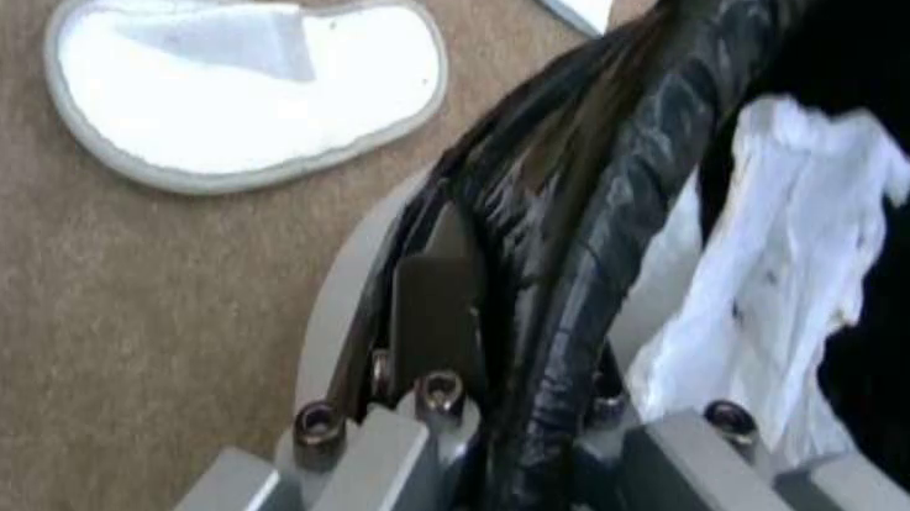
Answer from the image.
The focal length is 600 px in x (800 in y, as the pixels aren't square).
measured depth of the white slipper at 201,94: 35.1cm
